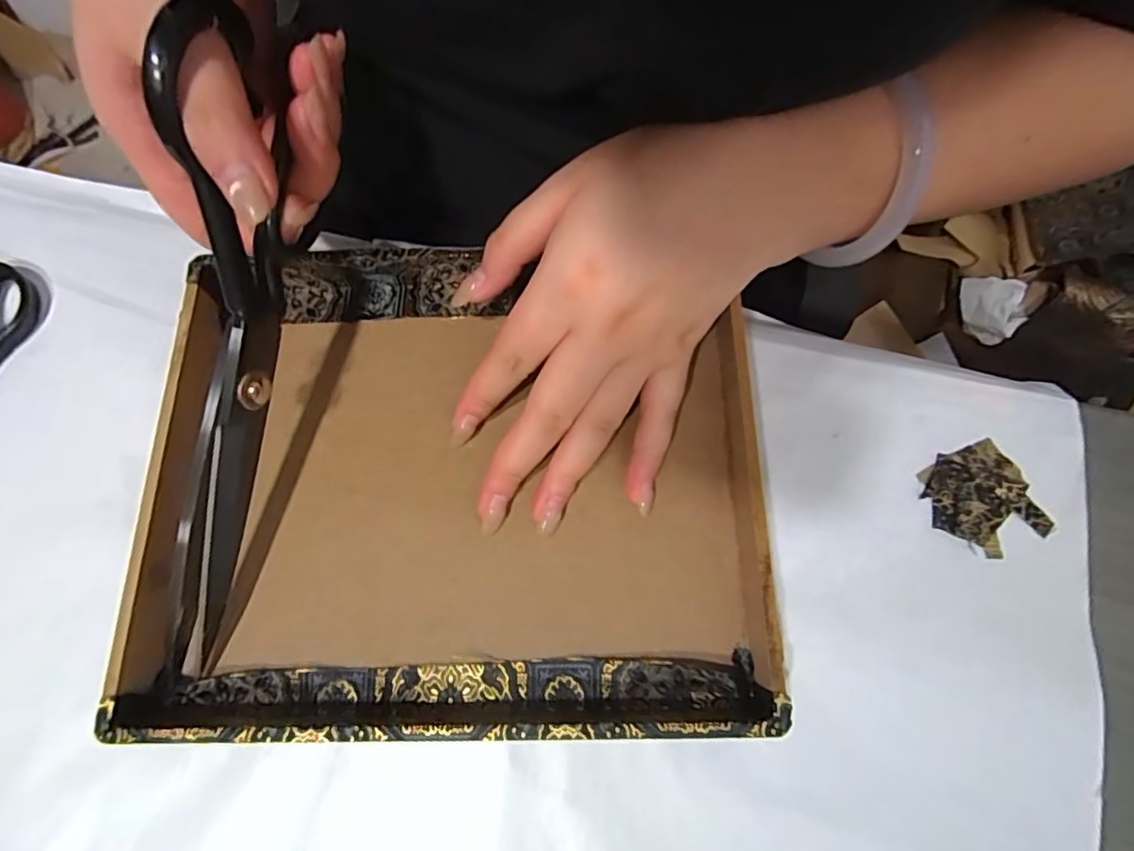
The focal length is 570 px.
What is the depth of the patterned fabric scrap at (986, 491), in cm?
25.7
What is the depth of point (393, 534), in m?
0.23
